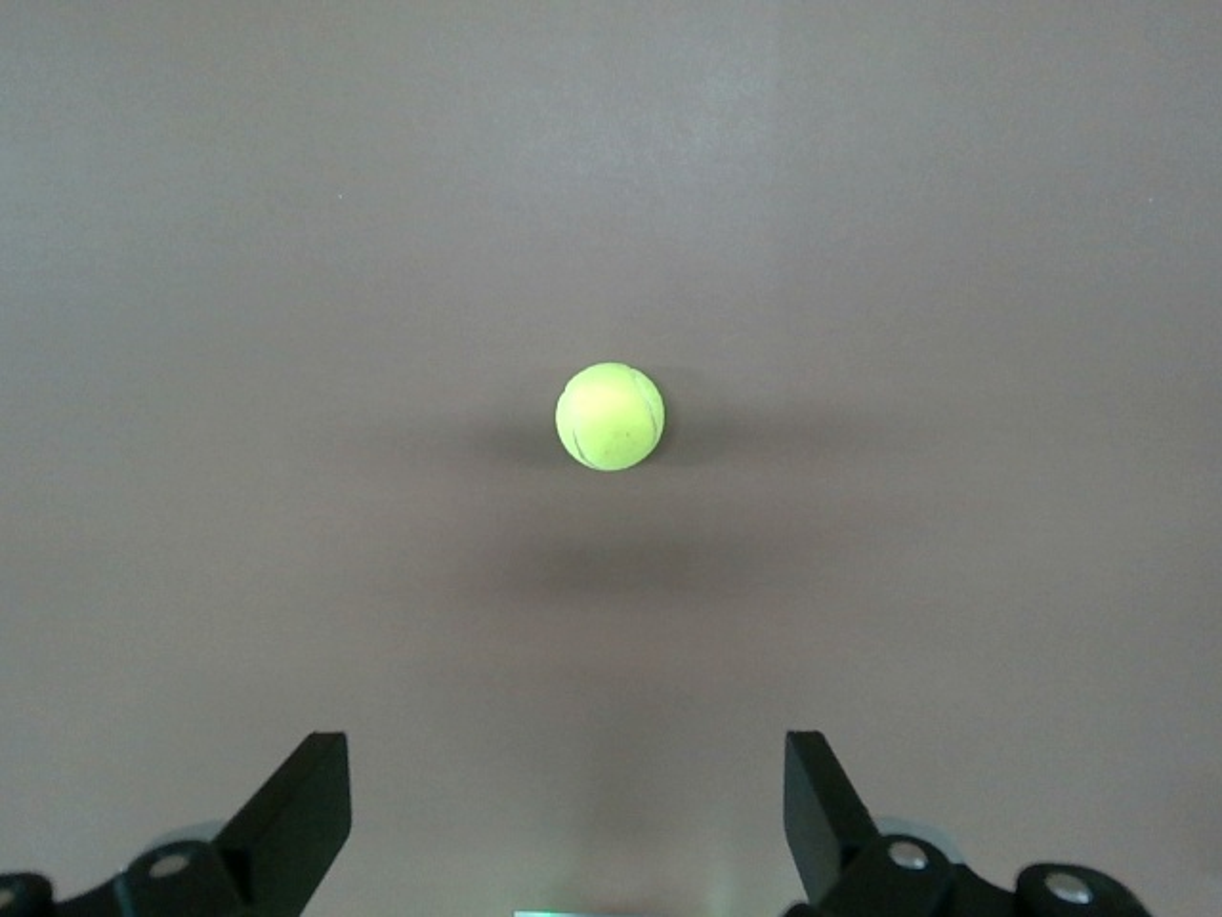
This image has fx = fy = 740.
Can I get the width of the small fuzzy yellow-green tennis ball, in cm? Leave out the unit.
6

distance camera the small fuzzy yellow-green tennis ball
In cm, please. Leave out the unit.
44

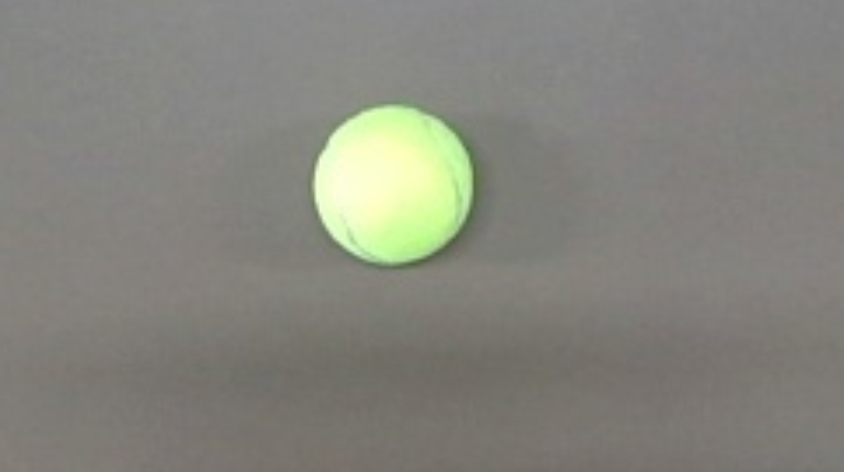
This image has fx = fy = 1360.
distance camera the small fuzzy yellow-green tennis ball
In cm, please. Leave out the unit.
55

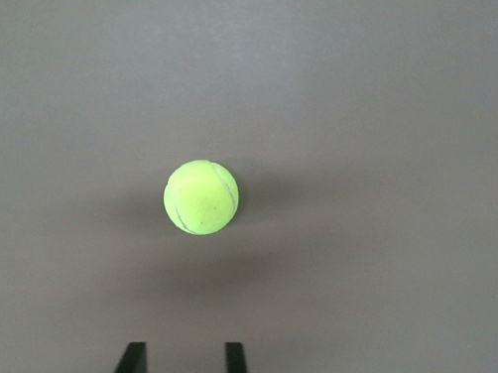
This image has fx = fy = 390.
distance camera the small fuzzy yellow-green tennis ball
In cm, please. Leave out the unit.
32

